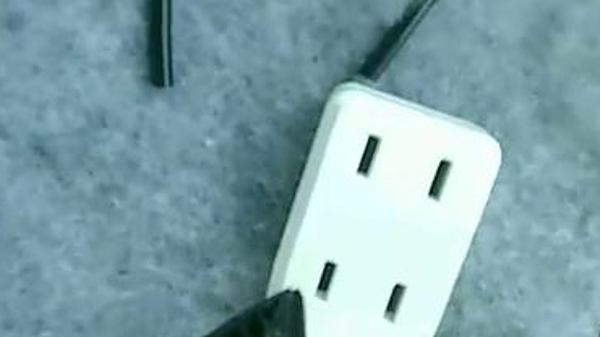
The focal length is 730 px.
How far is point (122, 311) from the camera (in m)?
0.133
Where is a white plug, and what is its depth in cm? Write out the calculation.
Position in the image: (399, 172)
Endpoints: (286, 225), (452, 285)
Size in pixels = √((452 − 286)² + (285 − 225)²) = 177 px
Real size ≈ 3.0 cm
Distance from the camera = focal length × real size ÷ size in pixels = 730 × 3.0 ÷ 177 = 12.4 cm
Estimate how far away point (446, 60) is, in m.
0.134
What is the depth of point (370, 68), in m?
0.131
